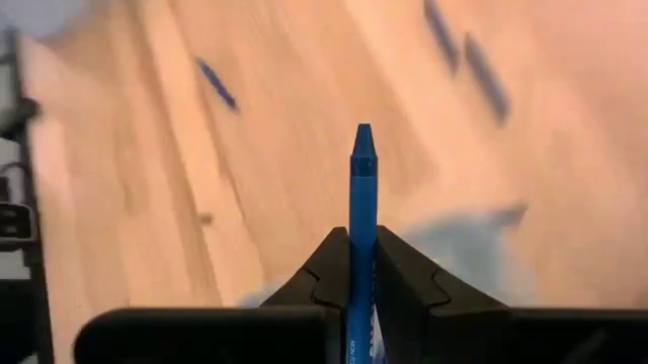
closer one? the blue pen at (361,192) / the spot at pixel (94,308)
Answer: the blue pen at (361,192)
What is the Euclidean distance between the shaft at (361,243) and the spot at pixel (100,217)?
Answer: approx. 14.5 inches
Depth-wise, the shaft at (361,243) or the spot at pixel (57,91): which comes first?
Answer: the shaft at (361,243)
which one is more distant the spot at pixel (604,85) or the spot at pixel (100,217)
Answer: the spot at pixel (100,217)
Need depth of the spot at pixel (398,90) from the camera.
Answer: approx. 13.0 inches
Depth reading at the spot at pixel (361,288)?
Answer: approx. 3.4 inches
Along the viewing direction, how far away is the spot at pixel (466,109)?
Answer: approx. 12.3 inches
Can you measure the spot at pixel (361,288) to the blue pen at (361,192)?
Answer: approx. 1.0 inches
